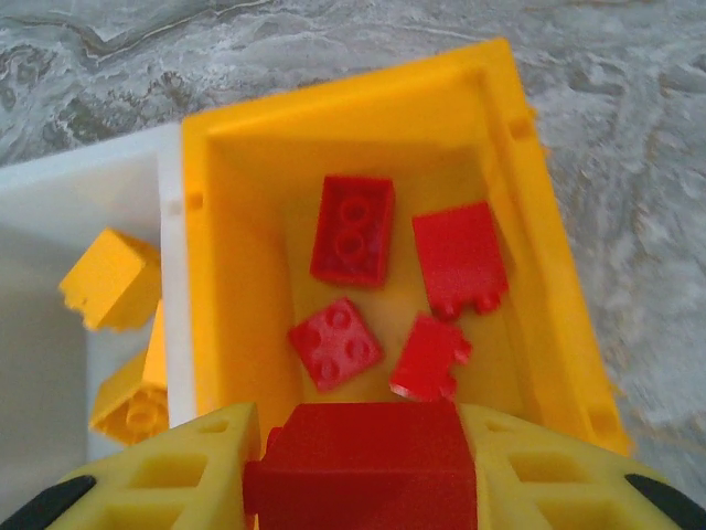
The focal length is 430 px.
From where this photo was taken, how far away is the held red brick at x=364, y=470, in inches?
2.6 inches

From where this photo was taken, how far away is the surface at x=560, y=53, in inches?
8.6 inches

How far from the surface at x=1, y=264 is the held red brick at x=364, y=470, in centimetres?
21.2 centimetres

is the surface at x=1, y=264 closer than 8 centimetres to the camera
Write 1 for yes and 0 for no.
0

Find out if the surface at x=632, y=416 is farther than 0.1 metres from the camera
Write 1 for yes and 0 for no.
1

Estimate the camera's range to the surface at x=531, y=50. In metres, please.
0.222 metres

